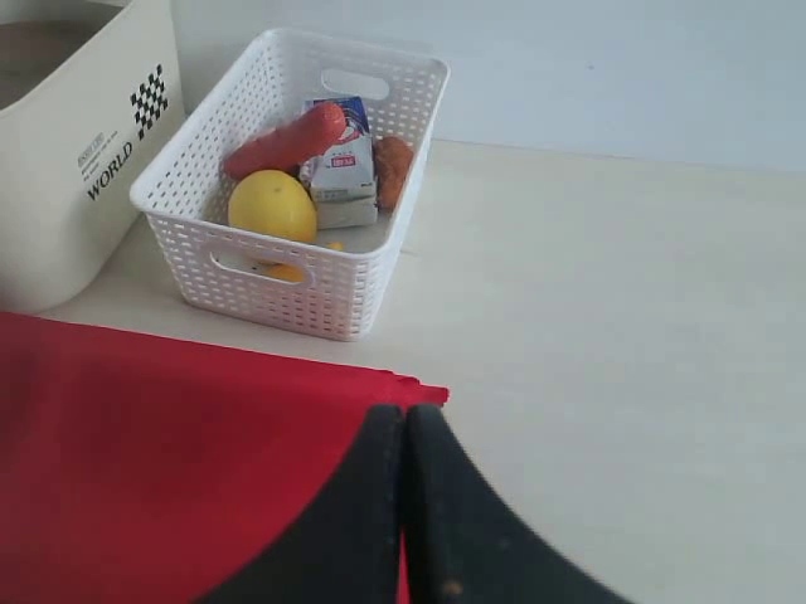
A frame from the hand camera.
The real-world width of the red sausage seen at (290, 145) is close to 3 cm.
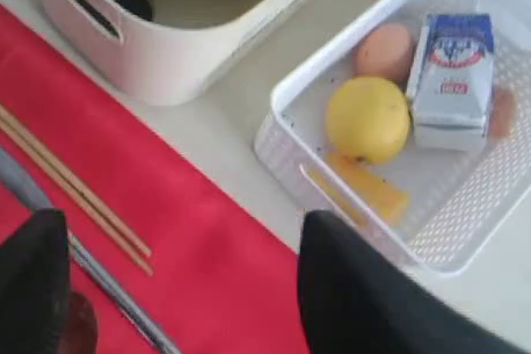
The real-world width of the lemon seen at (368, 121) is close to 6 cm.
